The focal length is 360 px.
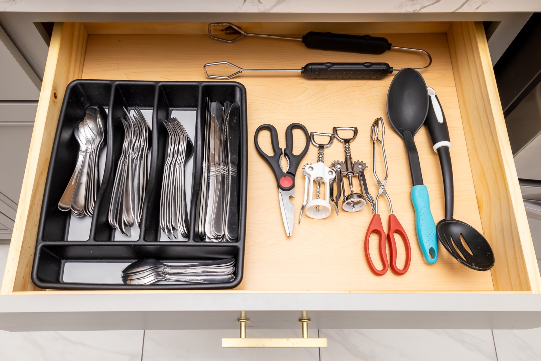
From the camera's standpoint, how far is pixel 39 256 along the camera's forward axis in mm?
553

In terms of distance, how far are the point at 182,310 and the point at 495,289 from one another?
0.52 m

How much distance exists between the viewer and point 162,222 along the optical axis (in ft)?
2.03

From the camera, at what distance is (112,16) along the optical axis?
0.67 meters

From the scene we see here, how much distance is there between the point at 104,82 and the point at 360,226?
1.79 feet

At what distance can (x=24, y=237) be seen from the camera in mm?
548

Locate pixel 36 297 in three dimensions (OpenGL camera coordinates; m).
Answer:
(-0.30, -0.15, -0.47)

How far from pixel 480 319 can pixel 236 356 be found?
0.91 meters

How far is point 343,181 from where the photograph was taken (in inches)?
27.3

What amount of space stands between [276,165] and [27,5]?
49cm

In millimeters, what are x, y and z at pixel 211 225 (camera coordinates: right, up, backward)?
(-97, -74, -603)

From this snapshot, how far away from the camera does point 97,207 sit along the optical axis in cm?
58

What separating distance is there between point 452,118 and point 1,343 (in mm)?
1561

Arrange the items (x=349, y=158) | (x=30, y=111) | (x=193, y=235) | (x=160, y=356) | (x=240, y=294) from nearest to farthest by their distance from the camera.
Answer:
(x=240, y=294), (x=193, y=235), (x=349, y=158), (x=30, y=111), (x=160, y=356)

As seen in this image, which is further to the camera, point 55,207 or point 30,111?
point 30,111

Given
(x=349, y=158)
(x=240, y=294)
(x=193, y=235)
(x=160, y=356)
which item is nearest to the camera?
(x=240, y=294)

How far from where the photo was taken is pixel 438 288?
0.60 meters

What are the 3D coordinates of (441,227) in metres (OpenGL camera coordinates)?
(0.29, -0.08, -0.62)

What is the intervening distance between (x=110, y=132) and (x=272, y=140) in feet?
0.97

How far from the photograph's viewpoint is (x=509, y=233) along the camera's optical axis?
587mm

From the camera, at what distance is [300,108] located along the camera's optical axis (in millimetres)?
766

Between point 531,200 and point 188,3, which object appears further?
point 531,200
